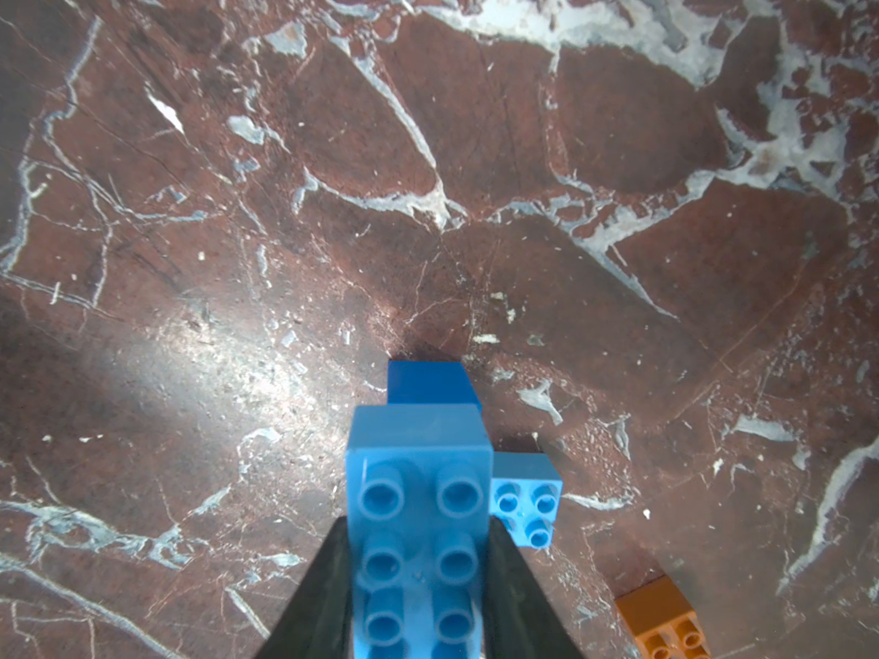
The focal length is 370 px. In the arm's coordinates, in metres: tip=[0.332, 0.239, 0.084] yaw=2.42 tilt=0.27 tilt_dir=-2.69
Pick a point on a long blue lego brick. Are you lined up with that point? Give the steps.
Long blue lego brick: at (419, 514)
Spot straight below the gripper: (417, 534)
Error right in the picture: about 0.000 m
Error up in the picture: about 0.016 m
Picture right, in the arm's axes = (cos(yaw), sin(yaw)) = (cos(2.42), sin(2.42)) = (-0.751, 0.661)
Picture up, in the arm's axes = (-sin(yaw), cos(yaw)) = (-0.661, -0.751)
Move = error right * picture right + error up * picture up = 0.000 * (-0.751, 0.661) + 0.016 * (-0.661, -0.751) = (-0.011, -0.012) m
New position = tip + move = (0.332, 0.239) + (-0.011, -0.012) = (0.321, 0.227) m
Distance to move = sqrt((-0.011)^2 + (-0.012)^2) = 0.016 m
Lined up (within 0.02 m)? 0.016 < 0.02, so yes
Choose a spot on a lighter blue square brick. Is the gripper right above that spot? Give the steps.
Lighter blue square brick: at (527, 498)
Spot straight below the gripper: (417, 534)
Error right in the picture: about 0.053 m
Error up in the picture: about -0.031 m (as if seen from straight overhead; perspective puts the point's pixel above the landing spot)
Picture right, in the arm's axes = (cos(yaw), sin(yaw)) = (cos(2.42), sin(2.42)) = (-0.751, 0.661)
Picture up, in the arm's axes = (-sin(yaw), cos(yaw)) = (-0.661, -0.751)
Move = error right * picture right + error up * picture up = 0.053 * (-0.751, 0.661) + (-0.031) * (-0.661, -0.751) = (-0.019, 0.058) m
New position = tip + move = (0.332, 0.239) + (-0.019, 0.058) = (0.313, 0.297) m
Distance to move = sqrt((-0.019)^2 + 0.058^2) = 0.061 m
Lined up (within 0.02 m)? 0.061 >= 0.02, so no
